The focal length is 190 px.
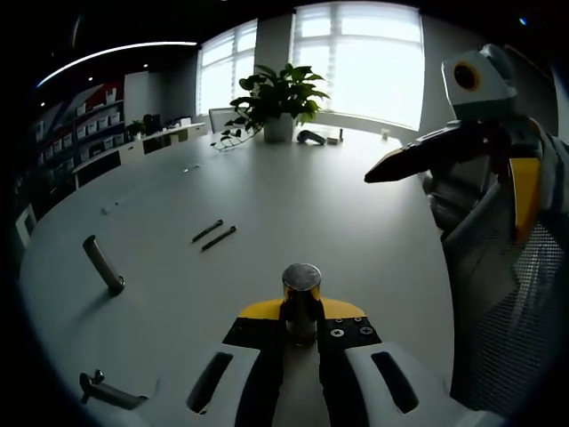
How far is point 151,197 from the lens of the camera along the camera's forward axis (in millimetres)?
303

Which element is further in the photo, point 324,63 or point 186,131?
point 186,131

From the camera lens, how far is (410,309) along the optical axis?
14.0 cm

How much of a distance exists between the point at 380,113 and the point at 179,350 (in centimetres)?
248.5

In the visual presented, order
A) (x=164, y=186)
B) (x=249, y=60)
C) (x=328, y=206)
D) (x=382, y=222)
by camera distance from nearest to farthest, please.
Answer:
(x=382, y=222), (x=328, y=206), (x=164, y=186), (x=249, y=60)

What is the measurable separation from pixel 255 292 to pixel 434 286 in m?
0.189

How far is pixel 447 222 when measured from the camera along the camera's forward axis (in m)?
0.919

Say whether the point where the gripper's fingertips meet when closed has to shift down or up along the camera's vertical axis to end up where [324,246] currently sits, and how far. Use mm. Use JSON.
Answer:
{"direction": "up", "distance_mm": 25}

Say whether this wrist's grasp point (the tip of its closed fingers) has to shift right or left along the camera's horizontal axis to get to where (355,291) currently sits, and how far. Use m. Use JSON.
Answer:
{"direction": "right", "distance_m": 0.050}

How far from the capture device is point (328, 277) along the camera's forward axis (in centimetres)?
17.5

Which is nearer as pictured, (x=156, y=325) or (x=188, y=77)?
(x=156, y=325)

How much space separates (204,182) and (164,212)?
0.124 metres

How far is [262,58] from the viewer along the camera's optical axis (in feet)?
6.710

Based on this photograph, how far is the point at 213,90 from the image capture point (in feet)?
9.307

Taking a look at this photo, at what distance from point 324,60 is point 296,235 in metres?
2.605

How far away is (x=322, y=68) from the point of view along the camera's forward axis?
187.2 cm

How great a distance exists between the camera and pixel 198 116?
10.788 ft

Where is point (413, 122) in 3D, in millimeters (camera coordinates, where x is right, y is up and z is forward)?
(1369, 1126, 1718)

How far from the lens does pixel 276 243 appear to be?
0.705ft

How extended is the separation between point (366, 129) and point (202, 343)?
242.8 cm

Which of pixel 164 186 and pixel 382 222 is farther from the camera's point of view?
pixel 164 186

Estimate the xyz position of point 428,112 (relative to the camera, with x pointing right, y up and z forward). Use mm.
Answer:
(1500, 1203, 1525)

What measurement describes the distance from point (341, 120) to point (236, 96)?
1962 millimetres

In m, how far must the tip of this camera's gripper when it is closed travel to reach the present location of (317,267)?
0.074

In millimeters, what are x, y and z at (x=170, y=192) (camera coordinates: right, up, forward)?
(-260, 51, 319)

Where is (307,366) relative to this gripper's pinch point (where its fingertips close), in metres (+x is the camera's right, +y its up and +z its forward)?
(0.003, -0.046, -0.014)

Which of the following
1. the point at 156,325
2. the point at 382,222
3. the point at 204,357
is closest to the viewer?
the point at 204,357
